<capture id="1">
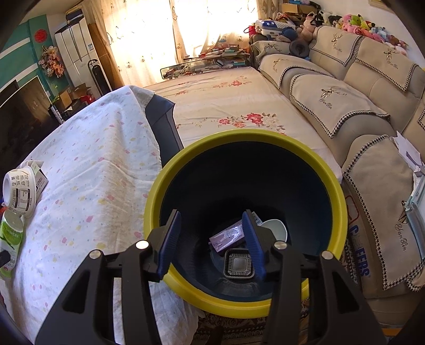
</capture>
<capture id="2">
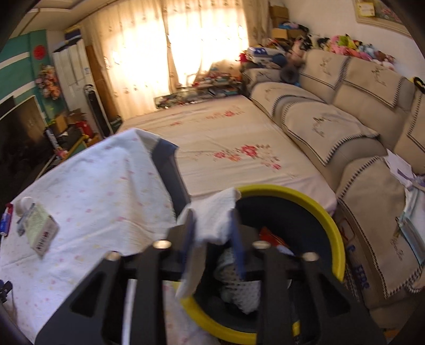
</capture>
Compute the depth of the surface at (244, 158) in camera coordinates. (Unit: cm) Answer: Approximately 105.4 cm.
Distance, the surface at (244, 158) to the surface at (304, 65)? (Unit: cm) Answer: Approximately 148.9 cm.
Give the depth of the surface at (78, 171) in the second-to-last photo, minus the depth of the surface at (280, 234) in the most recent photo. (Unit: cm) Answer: -10.6 cm.
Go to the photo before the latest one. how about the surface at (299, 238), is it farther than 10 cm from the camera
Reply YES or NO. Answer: YES.
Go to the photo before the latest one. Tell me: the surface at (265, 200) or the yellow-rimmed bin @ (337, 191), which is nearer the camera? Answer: The yellow-rimmed bin @ (337, 191).
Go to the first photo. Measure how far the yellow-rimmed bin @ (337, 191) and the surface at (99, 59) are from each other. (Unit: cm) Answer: Approximately 285.1 cm.
